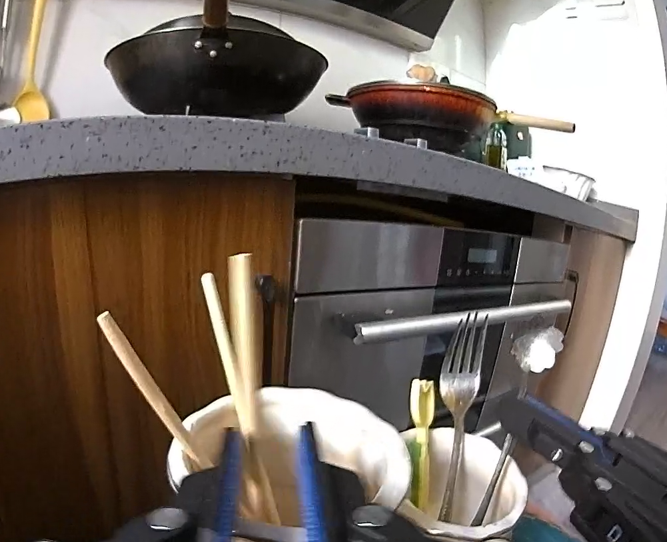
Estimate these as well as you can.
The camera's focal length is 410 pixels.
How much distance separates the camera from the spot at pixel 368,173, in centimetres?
Estimated at 38.2 centimetres.
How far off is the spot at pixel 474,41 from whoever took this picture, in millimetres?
1259 millimetres or so.
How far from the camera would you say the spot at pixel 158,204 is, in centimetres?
About 30.9 centimetres.
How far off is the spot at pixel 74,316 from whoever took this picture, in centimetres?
Depth: 28.6 centimetres.
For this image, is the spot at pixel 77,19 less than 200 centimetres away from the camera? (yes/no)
yes
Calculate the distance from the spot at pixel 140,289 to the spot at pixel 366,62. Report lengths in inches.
Best guess: 38.5 inches.
